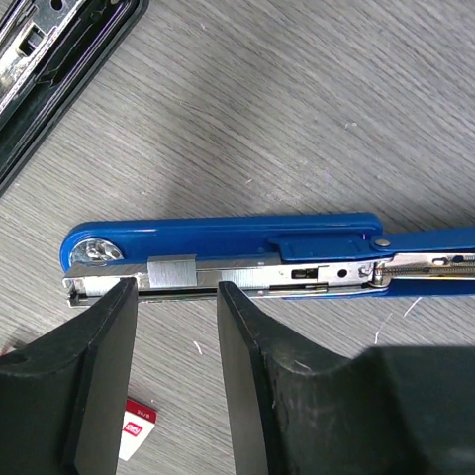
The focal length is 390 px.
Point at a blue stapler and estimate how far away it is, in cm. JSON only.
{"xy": [324, 254], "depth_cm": 16.0}
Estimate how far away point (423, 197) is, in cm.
17.2
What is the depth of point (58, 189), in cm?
18.7
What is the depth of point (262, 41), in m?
0.152
